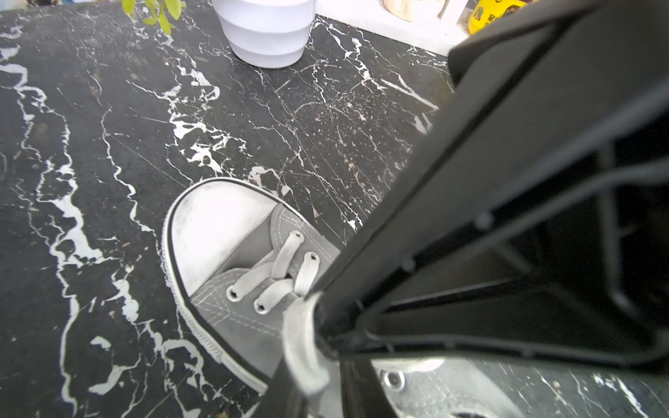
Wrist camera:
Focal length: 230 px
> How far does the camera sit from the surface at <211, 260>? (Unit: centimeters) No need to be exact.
approximately 13 centimeters
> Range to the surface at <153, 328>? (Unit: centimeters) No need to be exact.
approximately 14 centimeters
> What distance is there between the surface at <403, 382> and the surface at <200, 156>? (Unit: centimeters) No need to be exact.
approximately 21 centimeters
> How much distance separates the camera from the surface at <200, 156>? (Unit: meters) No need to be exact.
approximately 0.20 meters
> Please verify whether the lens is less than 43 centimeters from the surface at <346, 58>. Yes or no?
yes
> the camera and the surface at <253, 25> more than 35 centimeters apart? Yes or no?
no
